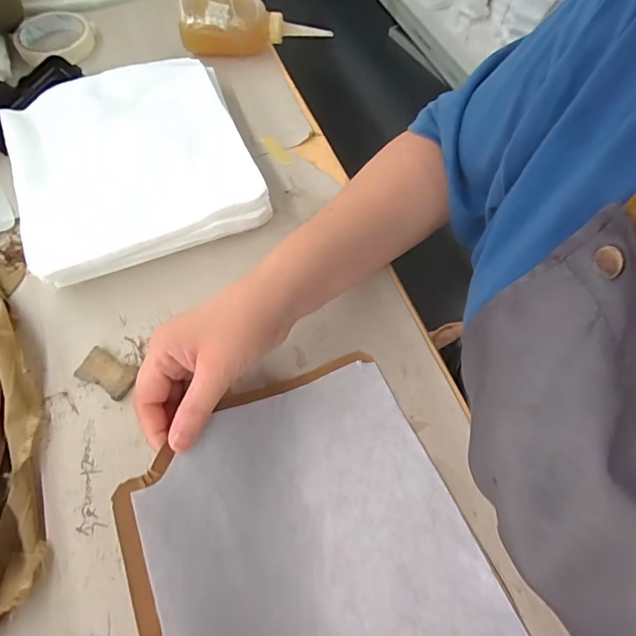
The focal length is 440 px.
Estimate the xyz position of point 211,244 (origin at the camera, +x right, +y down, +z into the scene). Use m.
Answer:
(-0.101, -0.069, 0.415)

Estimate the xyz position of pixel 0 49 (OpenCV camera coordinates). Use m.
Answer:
(-0.375, -0.315, 0.513)

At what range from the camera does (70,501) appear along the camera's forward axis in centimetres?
31.0

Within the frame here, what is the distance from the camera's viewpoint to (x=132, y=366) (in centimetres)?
35.5

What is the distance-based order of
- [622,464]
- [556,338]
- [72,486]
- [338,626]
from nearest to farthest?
[622,464] < [556,338] < [338,626] < [72,486]

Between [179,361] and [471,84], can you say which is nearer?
[179,361]

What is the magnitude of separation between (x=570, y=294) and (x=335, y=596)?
0.759 ft

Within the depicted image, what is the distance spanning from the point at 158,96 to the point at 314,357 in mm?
318

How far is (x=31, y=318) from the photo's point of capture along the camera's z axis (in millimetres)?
377

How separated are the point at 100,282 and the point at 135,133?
0.159m

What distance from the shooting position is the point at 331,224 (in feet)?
1.070

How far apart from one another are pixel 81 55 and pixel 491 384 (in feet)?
2.005

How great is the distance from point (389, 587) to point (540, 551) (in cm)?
11.3

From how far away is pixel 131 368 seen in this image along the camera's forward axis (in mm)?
354

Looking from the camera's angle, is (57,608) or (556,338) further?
(57,608)

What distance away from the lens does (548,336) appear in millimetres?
231

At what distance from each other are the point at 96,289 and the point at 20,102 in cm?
23.0

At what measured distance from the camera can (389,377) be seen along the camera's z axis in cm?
35.7

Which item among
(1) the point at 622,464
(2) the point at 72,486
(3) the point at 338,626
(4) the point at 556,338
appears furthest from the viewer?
(2) the point at 72,486

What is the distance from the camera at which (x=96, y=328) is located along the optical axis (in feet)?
1.227

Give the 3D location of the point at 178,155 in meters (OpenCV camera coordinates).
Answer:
(-0.140, -0.161, 0.437)

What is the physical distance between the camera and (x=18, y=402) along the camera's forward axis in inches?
12.85

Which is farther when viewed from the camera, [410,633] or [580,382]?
[410,633]
